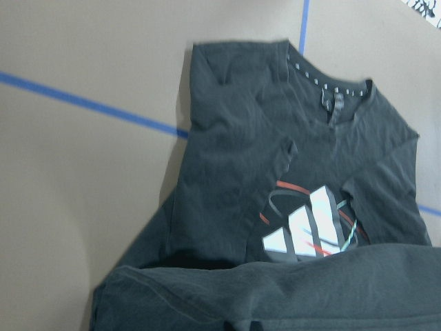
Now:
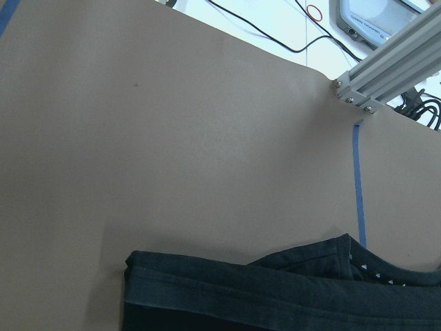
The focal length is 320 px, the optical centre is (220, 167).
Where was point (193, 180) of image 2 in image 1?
out of view
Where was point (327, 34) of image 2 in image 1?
out of view
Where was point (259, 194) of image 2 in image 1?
out of view
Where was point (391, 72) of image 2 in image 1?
out of view
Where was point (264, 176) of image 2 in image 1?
out of view
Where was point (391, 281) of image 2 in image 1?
[315, 80]
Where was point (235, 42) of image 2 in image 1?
out of view
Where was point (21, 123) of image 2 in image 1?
out of view
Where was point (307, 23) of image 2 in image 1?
out of view
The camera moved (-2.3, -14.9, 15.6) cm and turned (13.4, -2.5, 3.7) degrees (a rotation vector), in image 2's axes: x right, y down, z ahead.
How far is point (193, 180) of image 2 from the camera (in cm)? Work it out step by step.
Match in image 1: out of view, so can't triangulate
Depth by eye: about 29.6 cm
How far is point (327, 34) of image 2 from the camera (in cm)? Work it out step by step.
Match in image 1: out of view, so can't triangulate
Depth by eye: about 66.5 cm
